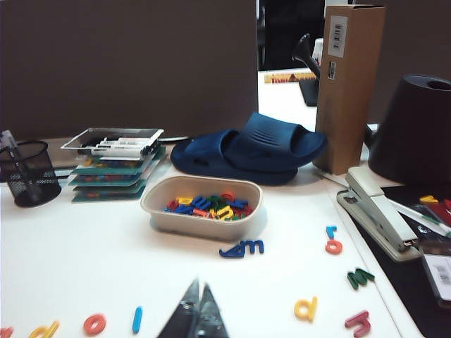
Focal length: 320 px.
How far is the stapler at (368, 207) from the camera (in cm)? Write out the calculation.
Real size ≈ 15.0 cm
Edges: (346, 176), (407, 260)
Size in the image = √((407 - 346)² + (260 - 176)²) = 104 px
Distance from the camera = focal length × real size / size in the image = 320 × 15.0 / 104 = 46.2 cm
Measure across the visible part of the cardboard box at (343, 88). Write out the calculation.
Real size ≈ 8.9 cm
Edges: (320, 86), (372, 91)
Size in the image = √((372 - 320)² + (91 - 86)²) = 52 px
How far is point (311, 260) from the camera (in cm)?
43.6
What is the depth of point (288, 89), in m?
1.161
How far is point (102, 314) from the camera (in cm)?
38.5
